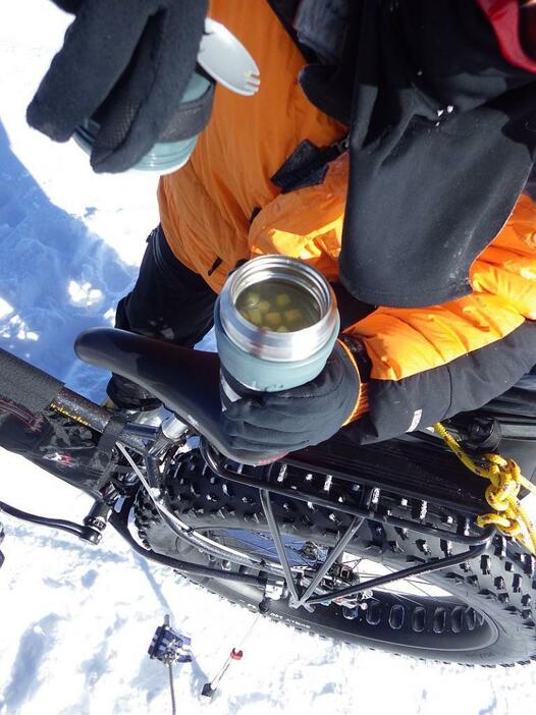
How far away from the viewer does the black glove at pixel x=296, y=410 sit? 79.9 centimetres
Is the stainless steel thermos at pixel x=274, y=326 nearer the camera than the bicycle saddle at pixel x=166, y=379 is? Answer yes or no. Yes
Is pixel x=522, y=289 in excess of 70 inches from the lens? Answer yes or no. No
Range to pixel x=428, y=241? 83.0 centimetres
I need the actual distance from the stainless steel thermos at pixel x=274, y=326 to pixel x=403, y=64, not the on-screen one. 22.9 centimetres
